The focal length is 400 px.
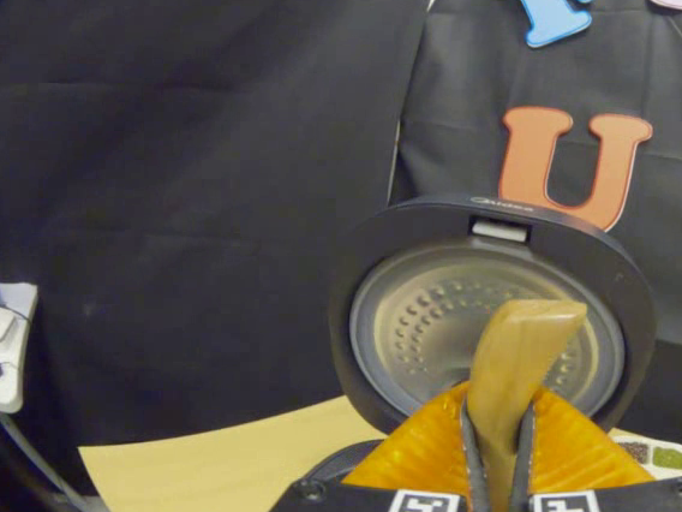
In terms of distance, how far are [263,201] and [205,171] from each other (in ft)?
0.62

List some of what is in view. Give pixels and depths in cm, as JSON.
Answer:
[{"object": "wooden spoon", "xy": [515, 359], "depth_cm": 10.7}, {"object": "divided snack tray", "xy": [657, 454], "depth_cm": 37.9}]

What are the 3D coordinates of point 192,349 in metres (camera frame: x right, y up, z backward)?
(-0.459, -0.297, -1.042)

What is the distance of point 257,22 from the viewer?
2.821 ft

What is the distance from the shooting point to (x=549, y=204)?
0.65 metres

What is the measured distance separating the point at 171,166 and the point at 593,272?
0.99 m

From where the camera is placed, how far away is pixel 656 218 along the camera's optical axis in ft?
1.68

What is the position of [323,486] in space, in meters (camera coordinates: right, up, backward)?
(-0.010, -0.059, -0.075)

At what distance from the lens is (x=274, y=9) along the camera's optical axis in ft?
2.83

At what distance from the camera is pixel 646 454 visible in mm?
387

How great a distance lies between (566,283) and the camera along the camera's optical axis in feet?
0.53

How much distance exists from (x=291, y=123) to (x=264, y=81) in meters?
0.16

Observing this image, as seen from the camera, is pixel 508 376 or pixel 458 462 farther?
pixel 508 376

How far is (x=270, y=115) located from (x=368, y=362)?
0.89 m

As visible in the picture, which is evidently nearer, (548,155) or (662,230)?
(662,230)

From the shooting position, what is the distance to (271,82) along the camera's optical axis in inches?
37.03

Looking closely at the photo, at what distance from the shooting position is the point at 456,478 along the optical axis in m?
0.08

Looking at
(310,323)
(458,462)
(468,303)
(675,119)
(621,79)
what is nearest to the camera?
(458,462)
